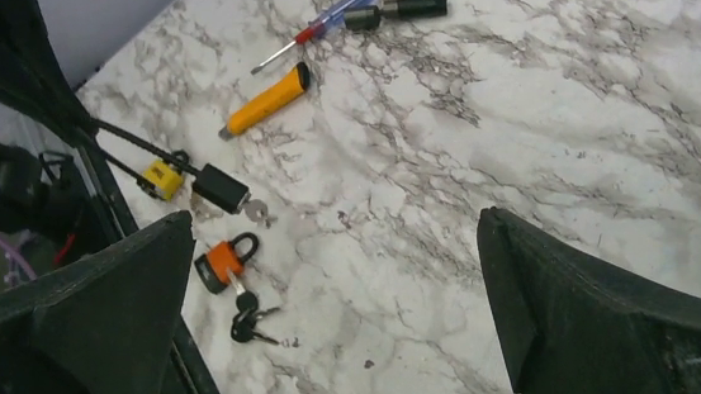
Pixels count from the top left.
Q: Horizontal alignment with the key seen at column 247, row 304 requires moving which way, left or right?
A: Left
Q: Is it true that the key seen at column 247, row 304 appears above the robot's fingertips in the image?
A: No
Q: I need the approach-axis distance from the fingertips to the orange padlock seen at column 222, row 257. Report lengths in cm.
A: 18.4 cm
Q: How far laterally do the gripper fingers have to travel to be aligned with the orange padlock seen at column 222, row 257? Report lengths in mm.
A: 140 mm to the left
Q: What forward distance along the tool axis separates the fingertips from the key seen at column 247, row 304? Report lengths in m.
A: 0.136 m
